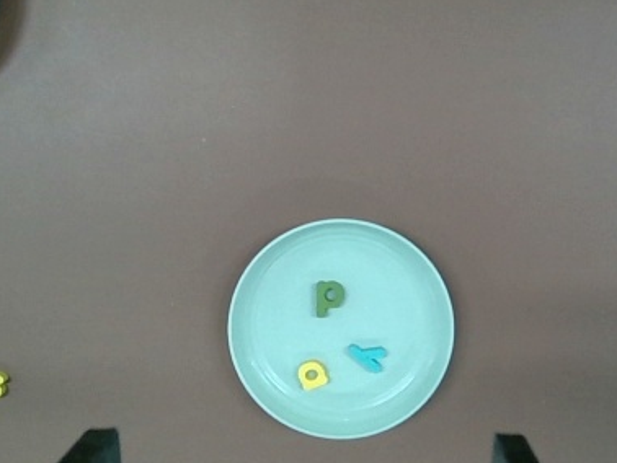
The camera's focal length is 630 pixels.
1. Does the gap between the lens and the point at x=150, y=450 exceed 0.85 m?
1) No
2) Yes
1
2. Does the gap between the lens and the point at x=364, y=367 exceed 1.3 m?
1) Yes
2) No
2
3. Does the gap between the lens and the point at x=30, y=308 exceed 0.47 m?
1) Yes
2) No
1
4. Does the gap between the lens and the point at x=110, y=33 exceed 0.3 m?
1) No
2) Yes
2
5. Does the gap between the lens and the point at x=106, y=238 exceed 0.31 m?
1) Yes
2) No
1
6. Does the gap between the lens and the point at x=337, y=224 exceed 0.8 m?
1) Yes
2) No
2
